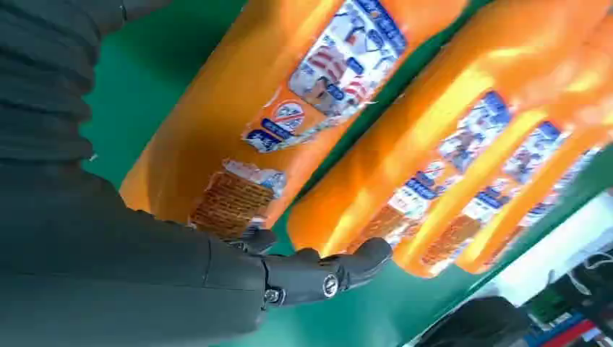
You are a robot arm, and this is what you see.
Depth to the surface at (525, 246), please. (in cm)
61.4
How distant is the surface at (397, 153) from the surface at (435, 50)? (in cm)
7.6
Find the distance between the surface at (412, 137) and the camera. (in cm)
21.5
From where this photo was taken, how far away is the surface at (389, 167)? (in cm)
22.1
What distance is the surface at (504, 332) from the camera at? (in cm)
70.7
Estimate the distance that separates the surface at (412, 137) and the surface at (525, 246). (in cm)
56.3
